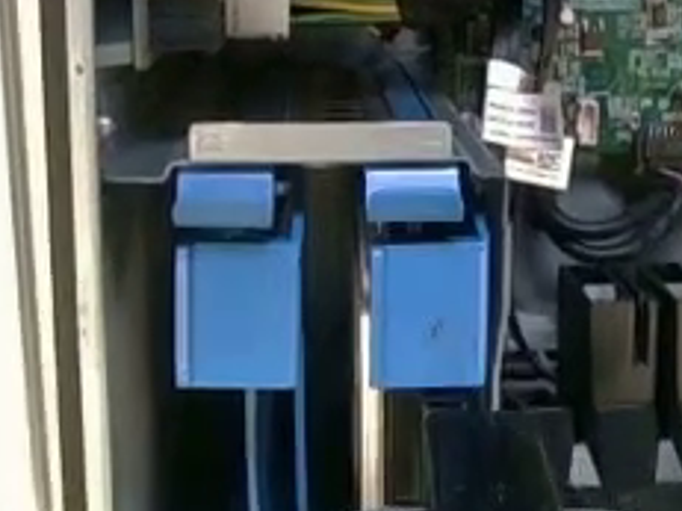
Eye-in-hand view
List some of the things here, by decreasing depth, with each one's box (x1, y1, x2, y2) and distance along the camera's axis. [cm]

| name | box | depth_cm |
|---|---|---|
| blue plastic drive bracket | [363, 168, 490, 390] | 20.2 |
| blue plastic drive bracket | [171, 171, 304, 390] | 20.0 |

